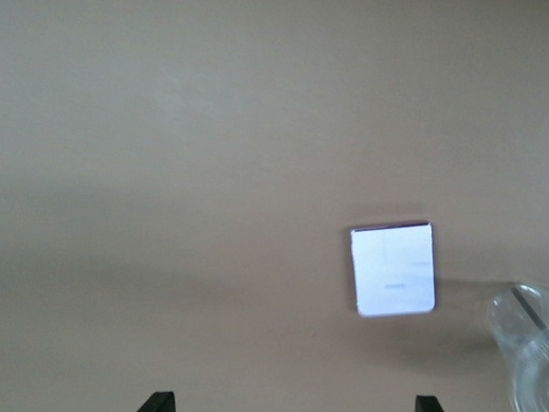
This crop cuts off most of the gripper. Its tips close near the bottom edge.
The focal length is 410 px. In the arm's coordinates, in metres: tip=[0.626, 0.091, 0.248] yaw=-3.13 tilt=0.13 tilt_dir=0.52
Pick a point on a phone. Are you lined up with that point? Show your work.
Phone: at (392, 269)
Spot straight below the gripper: (341, 271)
Offset right in the picture ≈ 0.050 m
Offset up in the picture ≈ 0.003 m
Picture right, in the arm's axes = (cos(yaw), sin(yaw)) = (cos(-3.13), sin(-3.13)) = (-1.000, -0.012)
Picture up, in the arm's axes = (-sin(yaw), cos(yaw)) = (0.012, -1.000)
Move = offset right × picture right + offset up × picture up = 0.050 × (-1.000, -0.012) + 0.003 × (0.012, -1.000) = (-0.050, -0.004) m
Target = tip + move = (0.626, 0.091) + (-0.050, -0.004) = (0.576, 0.087) m
Length of the move = √((-0.050)² + (-0.004)²) = 0.050 m
Lined up (within 0.02 m)? 0.050 ≥ 0.02, so no
